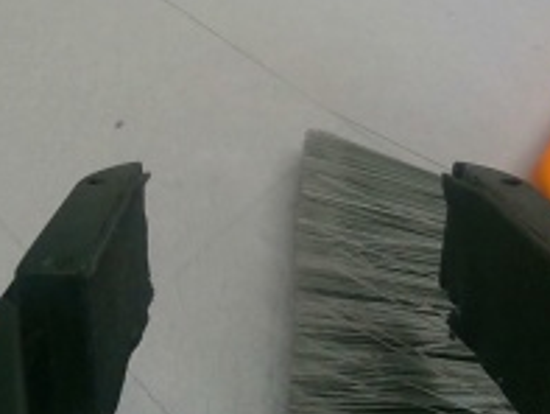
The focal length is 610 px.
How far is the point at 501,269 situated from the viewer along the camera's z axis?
85 millimetres

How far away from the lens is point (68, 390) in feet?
0.236

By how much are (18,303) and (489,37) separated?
0.179 meters

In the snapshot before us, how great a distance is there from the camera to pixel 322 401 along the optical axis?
140 mm

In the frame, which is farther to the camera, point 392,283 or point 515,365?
point 392,283

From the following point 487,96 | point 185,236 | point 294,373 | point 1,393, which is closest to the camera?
point 1,393

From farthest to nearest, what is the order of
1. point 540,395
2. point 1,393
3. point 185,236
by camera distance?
point 185,236 > point 540,395 > point 1,393

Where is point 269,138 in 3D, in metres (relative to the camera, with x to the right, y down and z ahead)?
(-0.002, -0.021, 0.181)

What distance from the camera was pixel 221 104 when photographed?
0.616 ft

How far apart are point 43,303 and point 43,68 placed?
0.149 m

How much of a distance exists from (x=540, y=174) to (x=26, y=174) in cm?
14.6

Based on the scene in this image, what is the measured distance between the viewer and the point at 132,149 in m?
0.179

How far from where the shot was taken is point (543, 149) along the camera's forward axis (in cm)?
17.7

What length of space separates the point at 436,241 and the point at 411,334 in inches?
1.06

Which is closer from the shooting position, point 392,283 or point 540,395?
point 540,395

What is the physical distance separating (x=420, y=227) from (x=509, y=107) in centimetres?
5.2

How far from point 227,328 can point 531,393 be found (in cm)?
8.4

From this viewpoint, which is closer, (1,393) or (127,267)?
(1,393)

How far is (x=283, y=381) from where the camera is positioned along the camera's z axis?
0.471 ft

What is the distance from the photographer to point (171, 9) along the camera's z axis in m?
0.211

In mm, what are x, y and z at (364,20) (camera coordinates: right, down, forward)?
(30, -64, 206)

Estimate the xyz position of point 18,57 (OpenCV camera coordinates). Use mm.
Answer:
(-88, -51, 200)

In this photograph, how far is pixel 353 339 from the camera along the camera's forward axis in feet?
0.484
